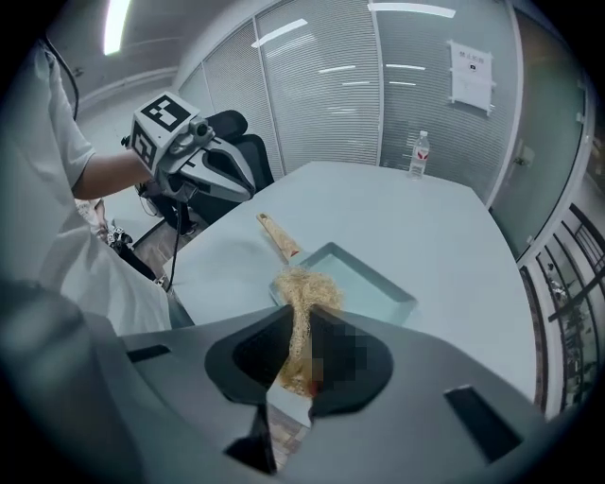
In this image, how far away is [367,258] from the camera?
27.6 cm

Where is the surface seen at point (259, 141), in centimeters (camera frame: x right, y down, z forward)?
(-23.4, -50.9, 64.6)

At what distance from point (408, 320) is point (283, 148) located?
5.607 feet

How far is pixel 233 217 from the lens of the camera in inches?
17.87

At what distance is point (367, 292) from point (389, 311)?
48mm

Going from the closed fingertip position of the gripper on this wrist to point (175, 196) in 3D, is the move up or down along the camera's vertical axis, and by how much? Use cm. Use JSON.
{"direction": "up", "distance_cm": 11.3}

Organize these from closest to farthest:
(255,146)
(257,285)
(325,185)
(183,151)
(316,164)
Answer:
(183,151), (257,285), (325,185), (255,146), (316,164)

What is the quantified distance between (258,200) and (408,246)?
1.657 feet

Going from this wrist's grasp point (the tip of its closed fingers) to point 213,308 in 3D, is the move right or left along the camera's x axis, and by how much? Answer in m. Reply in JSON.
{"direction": "left", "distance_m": 0.167}

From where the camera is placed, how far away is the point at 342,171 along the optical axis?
2.164 feet

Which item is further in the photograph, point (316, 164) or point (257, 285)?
point (316, 164)

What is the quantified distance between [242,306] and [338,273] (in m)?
0.187

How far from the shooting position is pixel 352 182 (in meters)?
0.544

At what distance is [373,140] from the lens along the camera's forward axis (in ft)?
3.107

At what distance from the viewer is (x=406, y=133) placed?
0.782m

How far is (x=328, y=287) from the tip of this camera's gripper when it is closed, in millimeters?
30

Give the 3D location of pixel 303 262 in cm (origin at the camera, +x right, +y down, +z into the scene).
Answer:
(-0.1, 4.3, 25.7)

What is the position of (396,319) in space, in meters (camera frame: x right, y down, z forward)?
(0.140, 0.123, 0.178)

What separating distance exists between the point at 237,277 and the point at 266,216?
0.153 metres

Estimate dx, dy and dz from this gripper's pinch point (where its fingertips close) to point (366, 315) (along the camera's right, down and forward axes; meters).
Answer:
(0.103, 0.066, 0.091)

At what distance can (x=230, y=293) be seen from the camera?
0.829 feet

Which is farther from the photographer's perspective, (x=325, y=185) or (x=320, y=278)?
(x=325, y=185)

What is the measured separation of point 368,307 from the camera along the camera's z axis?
0.675ft

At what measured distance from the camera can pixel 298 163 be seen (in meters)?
1.442

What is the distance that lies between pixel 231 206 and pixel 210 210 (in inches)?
3.48

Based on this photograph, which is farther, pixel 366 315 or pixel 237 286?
pixel 237 286

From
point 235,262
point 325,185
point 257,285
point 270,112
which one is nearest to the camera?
point 257,285
